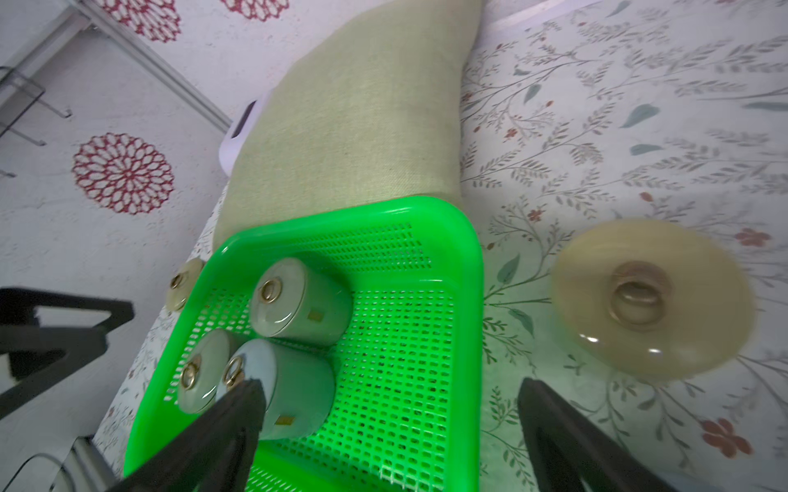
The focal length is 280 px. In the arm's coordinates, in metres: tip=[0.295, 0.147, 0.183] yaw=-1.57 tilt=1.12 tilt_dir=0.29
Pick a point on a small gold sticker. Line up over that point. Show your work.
Small gold sticker: pixel (314, 315)
Where the gripper would land: (465, 412)
Error right in the picture ≈ -0.158 m
Error up in the picture ≈ 0.085 m
Picture right, in the arm's axes = (cos(yaw), sin(yaw)) = (cos(-1.57), sin(-1.57)) = (0.001, -1.000)
Picture up, in the arm's axes = (-sin(yaw), cos(yaw)) = (1.000, 0.001)
Move = error right × picture right + error up × picture up = -0.158 × (0.001, -1.000) + 0.085 × (1.000, 0.001) = (0.085, 0.158) m
Goal = tip + move = (0.295, 0.147) + (0.085, 0.158) = (0.380, 0.305) m
Length of the move = √(0.085² + 0.158²) = 0.179 m
Already lined up (within 0.02 m)? 0.179 ≥ 0.02, so no
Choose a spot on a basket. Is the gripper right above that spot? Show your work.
Basket: pixel (425, 212)
Where the gripper would land: (465, 412)
Error right in the picture ≈ -0.015 m
Error up in the picture ≈ 0.135 m
Picture right, in the arm's axes = (cos(yaw), sin(yaw)) = (cos(-1.57), sin(-1.57)) = (0.001, -1.000)
Picture up, in the arm's axes = (-sin(yaw), cos(yaw)) = (1.000, 0.001)
Move = error right × picture right + error up × picture up = -0.015 × (0.001, -1.000) + 0.135 × (1.000, 0.001) = (0.135, 0.015) m
Goal = tip + move = (0.295, 0.147) + (0.135, 0.015) = (0.430, 0.162) m
Length of the move = √(0.135² + 0.015²) = 0.136 m
Lined up (within 0.02 m)? 0.136 ≥ 0.02, so no
